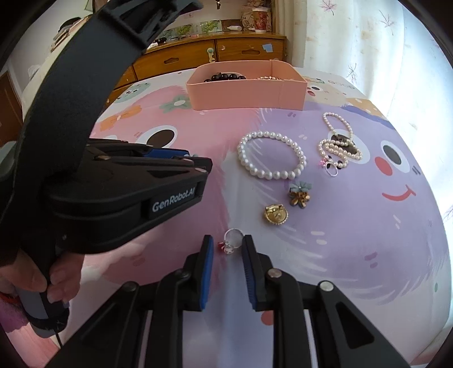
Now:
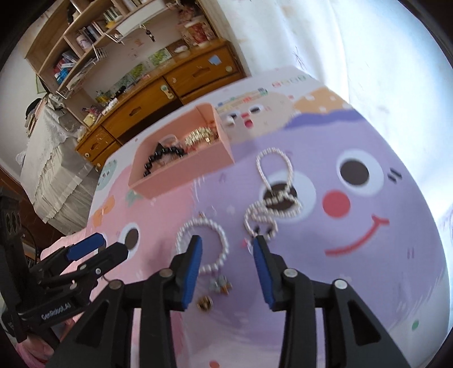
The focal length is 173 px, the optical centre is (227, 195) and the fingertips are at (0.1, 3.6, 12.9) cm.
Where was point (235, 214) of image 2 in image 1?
[308, 141]
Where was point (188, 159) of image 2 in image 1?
[268, 82]
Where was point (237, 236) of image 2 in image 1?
[313, 156]
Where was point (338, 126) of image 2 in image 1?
[379, 125]
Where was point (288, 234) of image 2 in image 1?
[354, 169]
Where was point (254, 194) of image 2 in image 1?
[323, 135]
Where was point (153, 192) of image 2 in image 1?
[208, 103]
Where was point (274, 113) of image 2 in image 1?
[332, 96]
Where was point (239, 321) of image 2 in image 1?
[316, 242]
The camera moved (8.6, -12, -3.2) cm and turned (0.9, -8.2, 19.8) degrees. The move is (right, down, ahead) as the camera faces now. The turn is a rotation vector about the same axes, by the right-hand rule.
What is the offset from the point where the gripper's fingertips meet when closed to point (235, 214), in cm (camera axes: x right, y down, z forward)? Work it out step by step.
Match in image 1: (308, 141)
Lens distortion: too large to triangulate
Depth by eye ≈ 20.8 cm
Right of the camera = (x − centre x) × depth ÷ focal length = (235 − 227) × 20.8 ÷ 173 = 1.0 cm
Down from the camera = (y − centre y) × depth ÷ focal length = (214 − 195) × 20.8 ÷ 173 = 2.3 cm
From the fingertips = (right, down, depth) − fingertips = (1.0, 2.3, 20.8) − (0.1, 3.6, 12.9) = (0.9, -1.3, 7.9) cm
Is that point where the fingertips would close? no
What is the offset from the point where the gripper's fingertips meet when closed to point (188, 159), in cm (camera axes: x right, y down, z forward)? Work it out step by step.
Match in image 1: (268, 82)
Lens distortion: too large to triangulate
Depth by eye ≈ 22.5 cm
Right of the camera = (x − centre x) × depth ÷ focal length = (188 − 227) × 22.5 ÷ 173 = -5.1 cm
Down from the camera = (y − centre y) × depth ÷ focal length = (159 − 195) × 22.5 ÷ 173 = -4.7 cm
From the fingertips = (right, down, depth) − fingertips = (-5.1, -4.7, 22.5) − (0.1, 3.6, 12.9) = (-5.2, -8.3, 9.6) cm
Is that point where the fingertips would close? no
